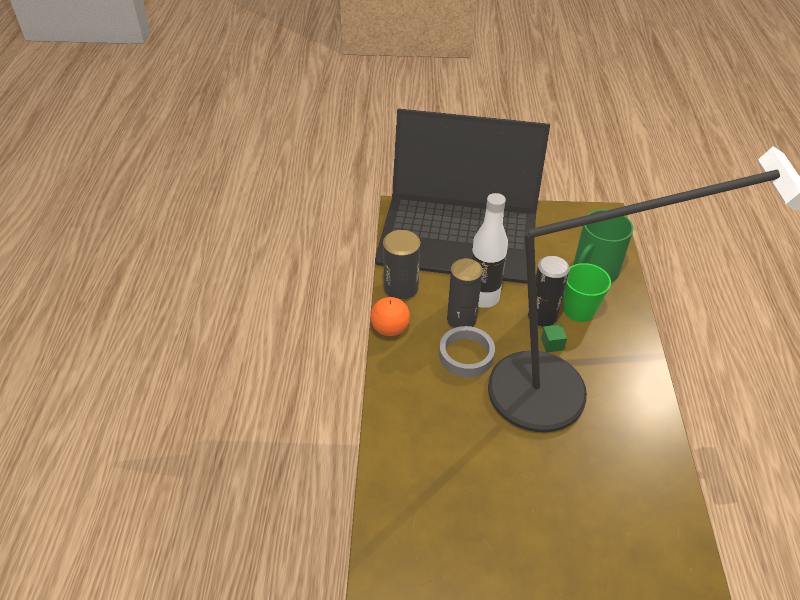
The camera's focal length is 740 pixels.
Query: So how far is the block at column 553, row 338 from the can at column 550, row 288? Report lengths in m. Return JSON.
Result: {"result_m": 0.09}
Query: So how far is point column 517, row 33 from point column 396, row 171? Report lengths in m. Return JSON.
Result: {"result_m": 2.14}
Query: So how far is point column 327, row 270 from point column 279, row 595? Report lengths in m. Return JSON.
Result: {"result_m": 1.01}
Query: So how far is point column 343, row 407 from point column 436, row 87? Report lengths in m. Return JSON.
Result: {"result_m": 1.63}
Query: Depth estimate for the can at column 550, row 288, please. Report lengths in m. Return JSON.
Result: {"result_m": 1.25}
Query: By what amount is point column 517, row 33 deeper than point column 562, row 345? Report lengths in m. Return JSON.
Result: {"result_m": 2.09}
